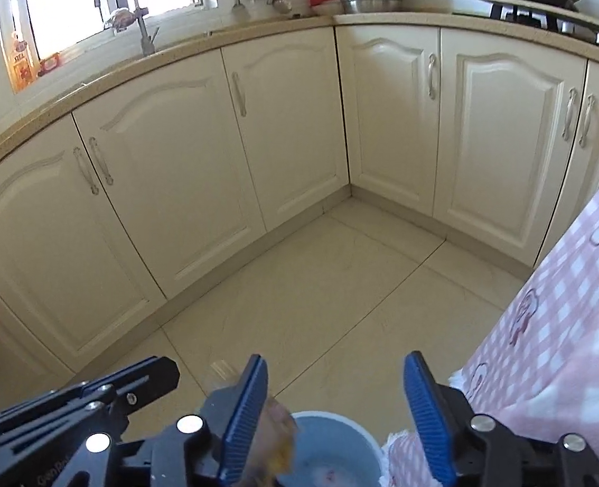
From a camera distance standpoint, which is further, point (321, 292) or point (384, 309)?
point (321, 292)

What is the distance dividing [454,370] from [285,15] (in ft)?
5.480

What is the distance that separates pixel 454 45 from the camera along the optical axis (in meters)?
0.689

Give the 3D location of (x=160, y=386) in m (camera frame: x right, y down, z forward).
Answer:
(-0.072, 0.069, 0.142)

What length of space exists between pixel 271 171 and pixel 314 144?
0.197 metres

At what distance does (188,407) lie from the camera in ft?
2.586

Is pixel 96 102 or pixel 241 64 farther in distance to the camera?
pixel 241 64

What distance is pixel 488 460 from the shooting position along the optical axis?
0.174 ft

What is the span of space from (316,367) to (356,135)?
844 mm

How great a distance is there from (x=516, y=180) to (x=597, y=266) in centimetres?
78.0

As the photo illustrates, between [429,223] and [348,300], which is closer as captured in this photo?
[348,300]

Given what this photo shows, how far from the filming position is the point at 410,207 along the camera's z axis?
1.173 m

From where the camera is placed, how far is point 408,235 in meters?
1.170

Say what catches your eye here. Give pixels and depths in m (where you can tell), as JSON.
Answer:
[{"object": "blurred yellow-brown wrapper", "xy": [267, 460]}, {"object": "pinkish scrap", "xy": [333, 480], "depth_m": 0.539}]

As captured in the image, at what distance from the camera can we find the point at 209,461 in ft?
0.205

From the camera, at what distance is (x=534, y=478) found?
4.8 cm

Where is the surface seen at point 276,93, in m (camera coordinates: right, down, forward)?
(-0.081, -0.474, 0.953)

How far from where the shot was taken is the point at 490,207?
879mm
